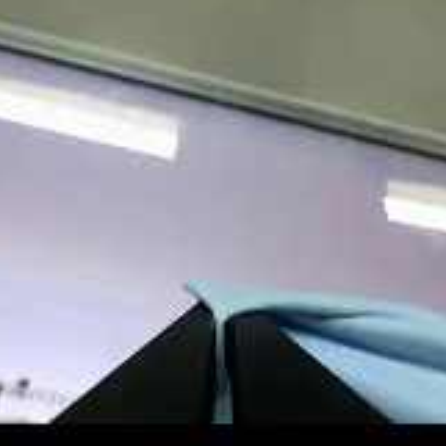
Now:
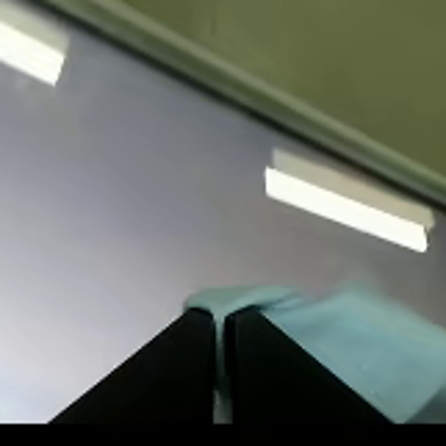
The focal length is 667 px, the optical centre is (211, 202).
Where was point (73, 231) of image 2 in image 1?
[182, 211]
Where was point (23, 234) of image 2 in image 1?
[144, 215]
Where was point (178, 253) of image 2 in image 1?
[267, 221]
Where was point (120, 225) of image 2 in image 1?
[218, 204]
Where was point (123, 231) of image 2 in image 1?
[221, 208]
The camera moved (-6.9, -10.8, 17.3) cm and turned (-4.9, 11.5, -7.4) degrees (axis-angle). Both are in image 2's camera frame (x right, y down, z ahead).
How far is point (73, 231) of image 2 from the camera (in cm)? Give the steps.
Match in image 1: (182, 211)
Lens distortion: small
With the camera's turn undone = (182, 211) rotated by (4.9, -11.5, 7.4) degrees = (48, 140)
Shift in y = 140 - 231 = -91 px
Pixels from centre = 140 - 202 = -62 px
Depth = (focal length * move down - pixels from centre * move ahead) / shift = (667 * (-10.8) - (-62) * 17.3) / (-91) = (-7203.6 - (-1072.6)) / (-91) = -6131 / (-91) = 67.4 cm
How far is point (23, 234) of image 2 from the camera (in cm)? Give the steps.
Match in image 1: (144, 215)
Lens distortion: small
With the camera's turn undone = (144, 215) rotated by (4.9, -11.5, 7.4) degrees = (7, 139)
Shift in y = 139 - 234 = -95 px
Pixels from centre = 139 - 202 = -63 px
Depth = (focal length * move down - pixels from centre * move ahead) / shift = (667 * (-10.8) - (-63) * 17.3) / (-95) = (-7203.6 - (-1089.9)) / (-95) = -6113.7 / (-95) = 64.4 cm
